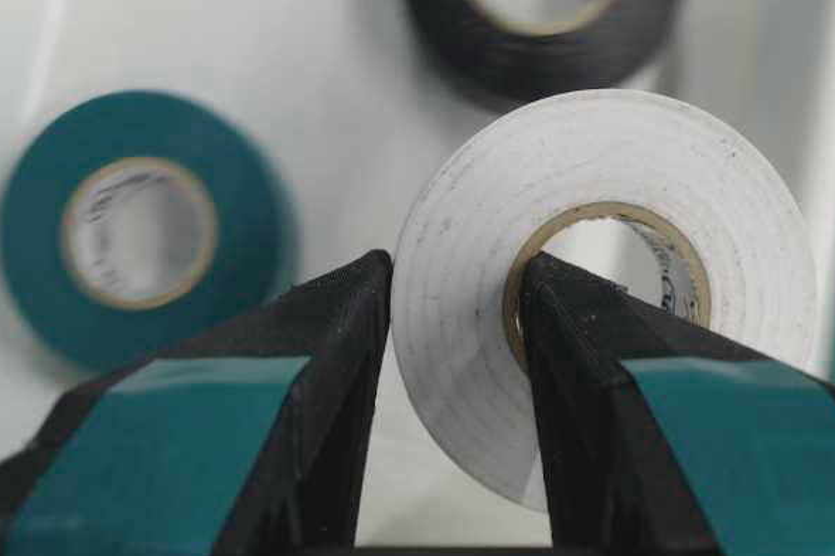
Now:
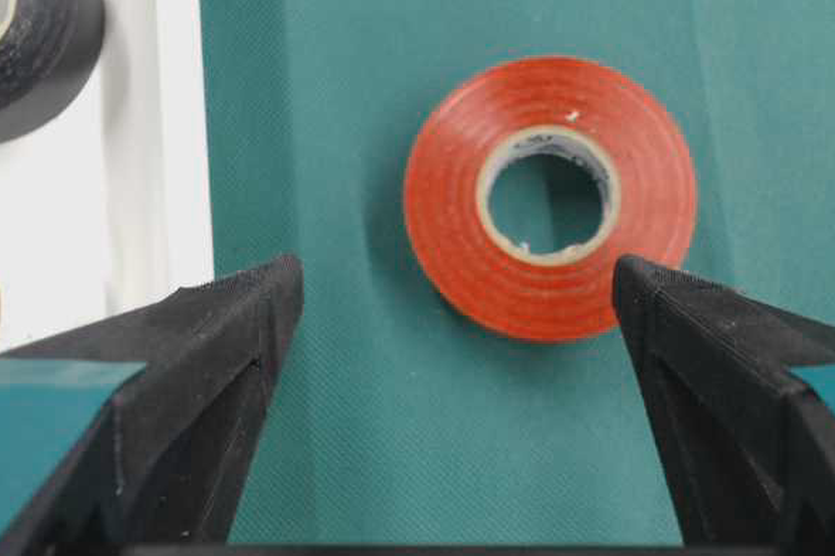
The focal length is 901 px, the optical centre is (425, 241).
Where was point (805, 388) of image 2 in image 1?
on the gripper
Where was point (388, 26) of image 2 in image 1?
out of view
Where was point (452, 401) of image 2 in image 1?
out of view
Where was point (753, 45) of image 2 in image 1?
out of view
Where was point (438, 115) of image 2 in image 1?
out of view
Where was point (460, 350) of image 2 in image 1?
out of view
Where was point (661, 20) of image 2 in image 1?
out of view
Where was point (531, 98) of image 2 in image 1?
out of view
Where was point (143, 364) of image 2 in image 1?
on the gripper
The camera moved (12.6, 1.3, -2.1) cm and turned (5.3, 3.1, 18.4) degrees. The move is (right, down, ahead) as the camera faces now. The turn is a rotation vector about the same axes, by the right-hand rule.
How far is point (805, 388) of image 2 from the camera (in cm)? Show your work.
Match in image 1: it moves with the camera, so can't triangulate
Depth by eye ≈ 9.3 cm
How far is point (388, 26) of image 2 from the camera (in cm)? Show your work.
Match in image 1: out of view, so can't triangulate
Depth by eye ≈ 25.7 cm
